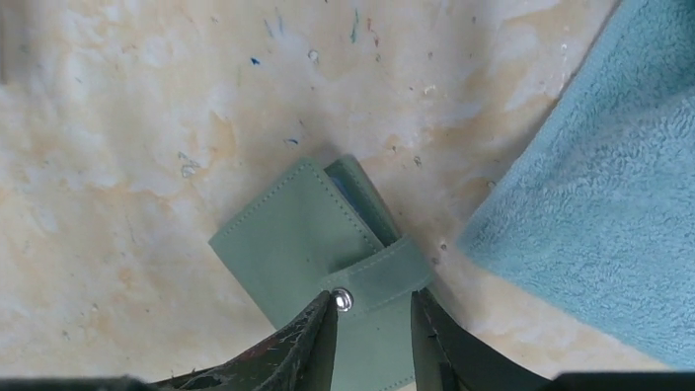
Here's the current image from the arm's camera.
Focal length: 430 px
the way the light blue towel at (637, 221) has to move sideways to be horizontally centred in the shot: left.
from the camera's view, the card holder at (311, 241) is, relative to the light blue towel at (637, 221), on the left.
